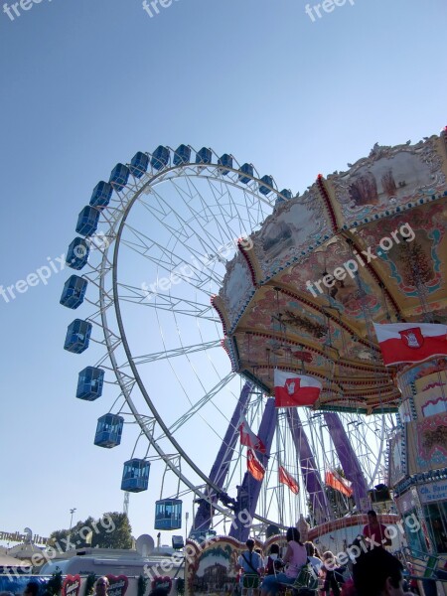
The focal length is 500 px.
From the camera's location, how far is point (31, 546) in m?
28.9

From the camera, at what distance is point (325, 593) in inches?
262

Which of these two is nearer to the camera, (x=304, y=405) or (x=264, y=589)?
(x=264, y=589)

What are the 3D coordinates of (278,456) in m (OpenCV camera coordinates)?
(1.62, 4.66, 14.64)

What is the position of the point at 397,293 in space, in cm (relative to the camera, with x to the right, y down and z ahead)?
(377, -10, 1078)

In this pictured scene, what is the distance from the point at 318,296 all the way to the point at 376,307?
141cm

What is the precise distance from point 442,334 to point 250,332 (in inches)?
175

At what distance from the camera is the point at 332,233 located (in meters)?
8.89

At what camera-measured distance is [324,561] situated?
6684 millimetres

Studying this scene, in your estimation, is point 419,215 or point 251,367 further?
point 251,367

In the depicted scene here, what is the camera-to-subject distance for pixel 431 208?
28.8 feet

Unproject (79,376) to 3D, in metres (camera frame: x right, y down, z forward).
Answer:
(-5.17, 2.84, 17.94)

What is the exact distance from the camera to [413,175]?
8.44 metres

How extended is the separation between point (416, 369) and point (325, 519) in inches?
442

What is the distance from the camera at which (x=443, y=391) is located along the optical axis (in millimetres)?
9680

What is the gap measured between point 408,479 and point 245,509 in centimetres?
1064

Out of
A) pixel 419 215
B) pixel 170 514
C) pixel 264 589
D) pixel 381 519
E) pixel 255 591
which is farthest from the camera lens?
pixel 170 514

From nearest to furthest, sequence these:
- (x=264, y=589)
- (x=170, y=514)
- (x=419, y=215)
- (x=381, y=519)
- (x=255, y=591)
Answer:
(x=264, y=589) < (x=255, y=591) < (x=419, y=215) < (x=381, y=519) < (x=170, y=514)

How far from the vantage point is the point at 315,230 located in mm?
9148

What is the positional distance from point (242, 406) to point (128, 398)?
4.66 m

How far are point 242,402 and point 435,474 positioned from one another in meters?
11.4

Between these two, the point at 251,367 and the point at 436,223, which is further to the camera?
the point at 251,367

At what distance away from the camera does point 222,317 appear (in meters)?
12.1
